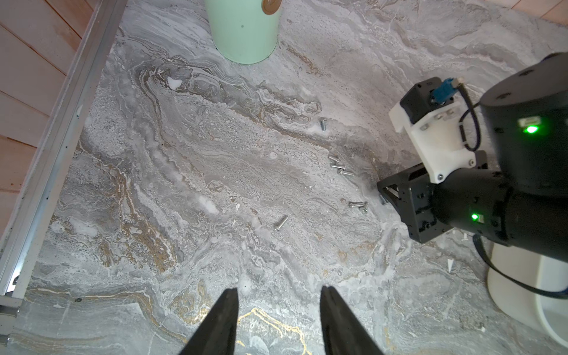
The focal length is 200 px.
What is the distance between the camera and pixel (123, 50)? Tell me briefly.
It's 29.6 centimetres away.

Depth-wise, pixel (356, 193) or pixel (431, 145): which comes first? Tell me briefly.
Pixel (431, 145).

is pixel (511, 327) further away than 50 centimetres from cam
no

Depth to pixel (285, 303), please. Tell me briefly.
Approximately 26.4 centimetres.

